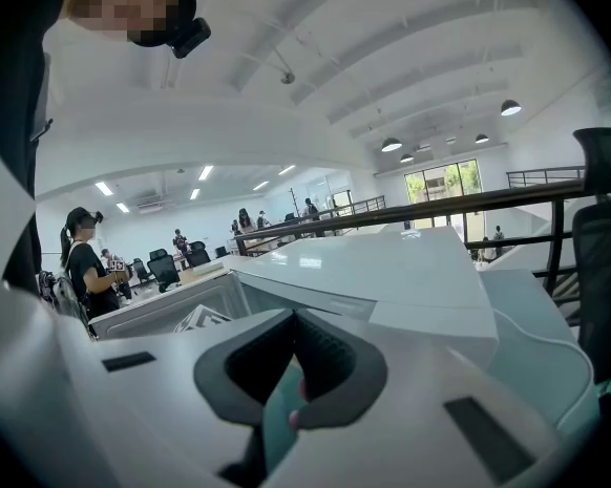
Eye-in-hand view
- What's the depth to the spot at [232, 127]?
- The camera is 217.1 centimeters from the spot at [232, 127].
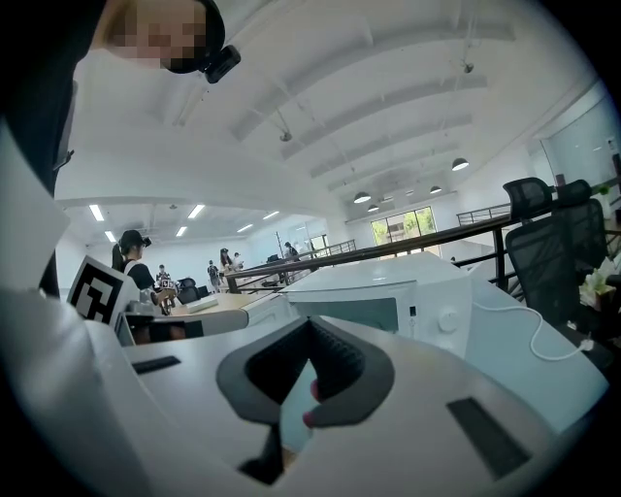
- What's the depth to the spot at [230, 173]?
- The camera is 245.5 centimeters from the spot at [230, 173].
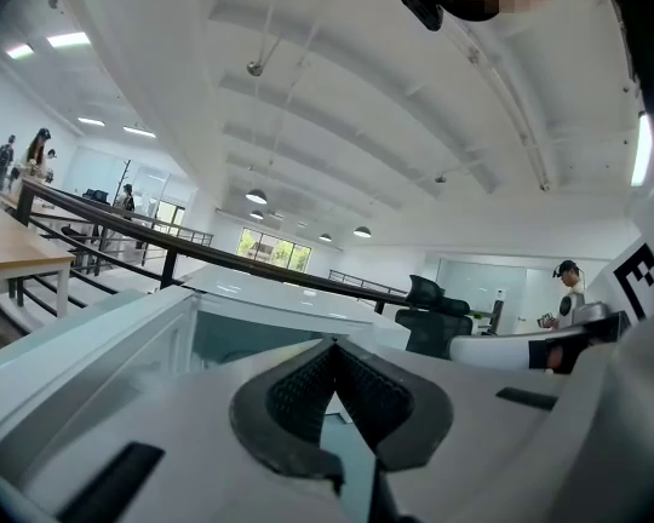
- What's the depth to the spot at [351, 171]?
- The camera is 461.9 centimeters from the spot at [351, 171].
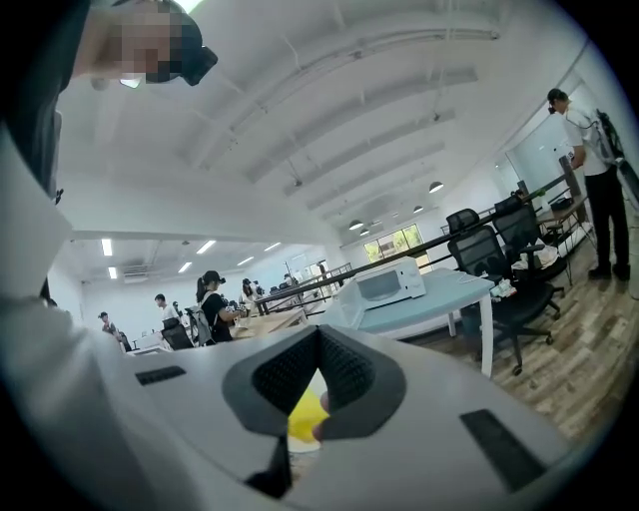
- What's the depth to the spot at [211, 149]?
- The camera is 178.0 centimeters from the spot at [211, 149].
